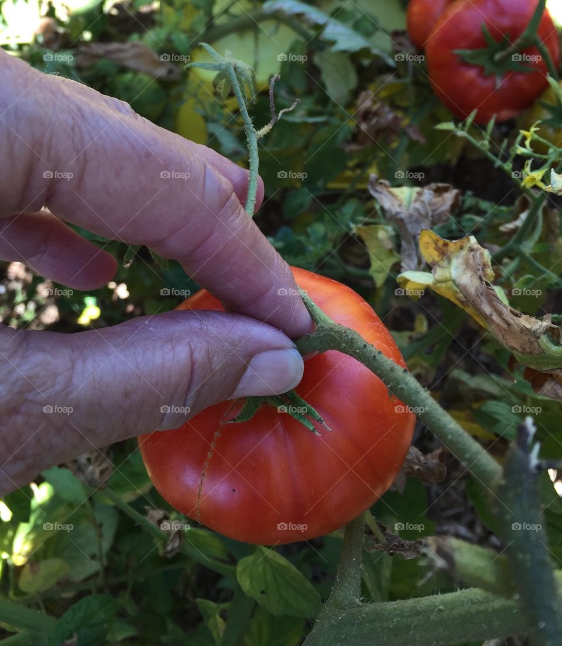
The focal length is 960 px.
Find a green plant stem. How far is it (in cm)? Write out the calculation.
Location: (402, 391)
Endpoints: (303, 298), (500, 475)
Apparent size = sqrt((500 - 303)**2 + (475 - 298)**2) = 265 px
Physical size ~ 6.1 cm
Depth = focal length * physical size / apparent size = 960 * 6.1 / 265 = 22.1 cm
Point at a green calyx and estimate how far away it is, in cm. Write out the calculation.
Location: (284, 407)
Endpoints: (244, 404), (330, 429)
Apparent size = sqrt((330 - 244)**2 + (429 - 404)**2) = 90 px
Physical size ~ 2.3 cm
Depth = focal length * physical size / apparent size = 960 * 2.3 / 90 = 24.5 cm
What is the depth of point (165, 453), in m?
0.258
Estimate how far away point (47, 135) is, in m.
0.208
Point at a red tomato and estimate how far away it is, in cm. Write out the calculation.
Location: (282, 450)
Endpoints: (189, 516), (402, 361)
Apparent size = sqrt((402 - 189)**2 + (516 - 361)**2) = 263 px
Physical size ~ 6.9 cm
Depth = focal length * physical size / apparent size = 960 * 6.9 / 263 = 25.2 cm
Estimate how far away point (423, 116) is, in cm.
39.1
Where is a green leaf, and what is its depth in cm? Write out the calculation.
Location: (277, 584)
Endpoints: (240, 560), (317, 612)
Apparent size = sqrt((317 - 240)**2 + (612 - 560)**2) = 93 px
Physical size ~ 2.7 cm
Depth = focal length * physical size / apparent size = 960 * 2.7 / 93 = 27.9 cm
